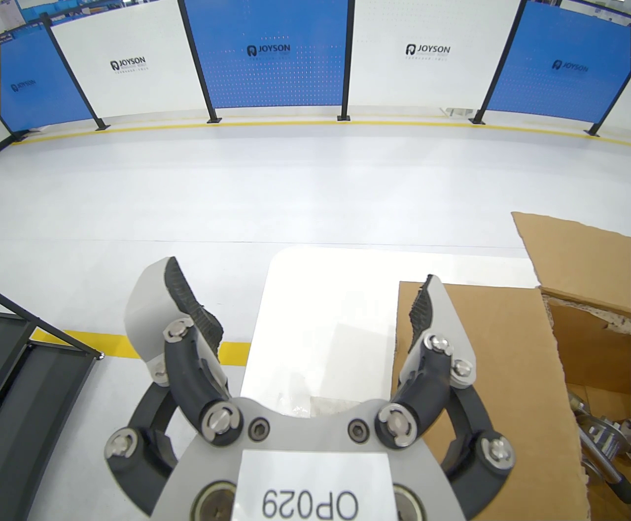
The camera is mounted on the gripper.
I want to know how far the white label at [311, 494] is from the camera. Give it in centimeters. It's roughly 4.9 cm from the lens.
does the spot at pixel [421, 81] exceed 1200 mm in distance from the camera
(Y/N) Y
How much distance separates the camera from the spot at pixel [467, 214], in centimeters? It's 149.0 cm away.
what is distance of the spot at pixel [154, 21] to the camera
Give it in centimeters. It's about 194.1 cm away.
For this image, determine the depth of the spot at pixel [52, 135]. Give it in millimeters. Roughly 2542 mm.
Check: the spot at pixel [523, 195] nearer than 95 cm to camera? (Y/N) N
